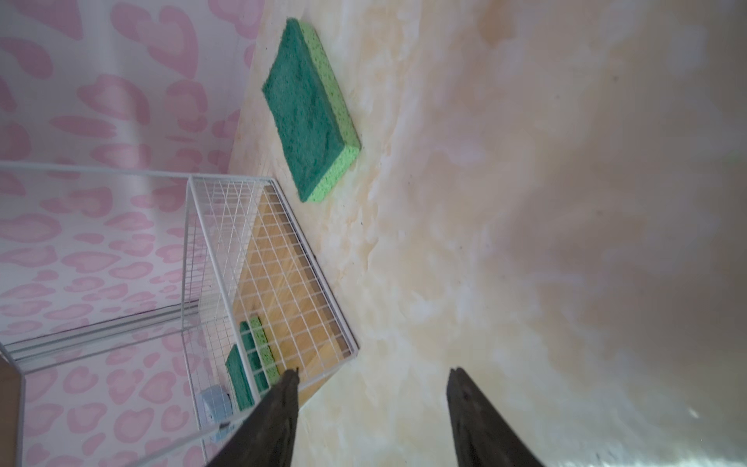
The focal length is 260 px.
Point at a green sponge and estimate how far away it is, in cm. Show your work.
Position in the image: (320, 141)
Opposite edges: (282, 36), (334, 184)
Span in the image = √((334 − 282)² + (184 − 36)²) = 157 px
Physical span ≈ 12.3 cm
Distance = focal length × physical span ÷ span in the image = 260 × 12.3 ÷ 157 = 20.4 cm
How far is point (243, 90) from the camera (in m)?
0.374
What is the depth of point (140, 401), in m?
0.655
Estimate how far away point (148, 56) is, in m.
0.297
